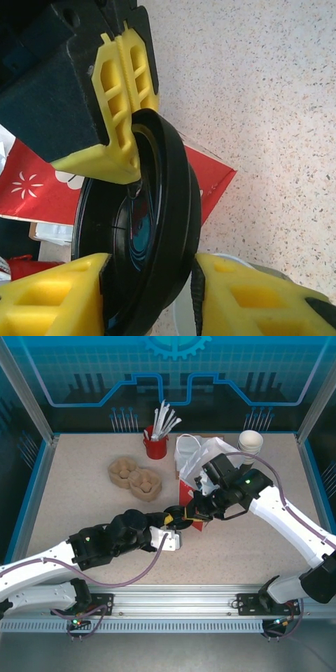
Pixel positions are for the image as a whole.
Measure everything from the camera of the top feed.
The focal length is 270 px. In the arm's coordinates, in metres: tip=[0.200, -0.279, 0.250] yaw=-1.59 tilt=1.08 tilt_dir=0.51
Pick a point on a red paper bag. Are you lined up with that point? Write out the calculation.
Red paper bag: at (28, 189)
Spot straight below the gripper: (328, 276)
Error right in the image ≈ -0.134 m
Error up in the image ≈ 0.060 m
Image right, in the arm's axes = (cos(yaw), sin(yaw)) = (cos(-1.59), sin(-1.59)) = (-0.019, -1.000)
Image up, in the arm's axes = (-sin(yaw), cos(yaw)) = (1.000, -0.019)
Move = error right × image right + error up × image up = -0.134 × (-0.019, -1.000) + 0.060 × (1.000, -0.019) = (0.063, 0.133) m
New position = tip + move = (0.200, -0.279) + (0.063, 0.133) = (0.263, -0.146) m
Length of the move = √(0.063² + 0.133²) = 0.147 m
Lined up (within 0.02 m)? 0.147 ≥ 0.02, so no
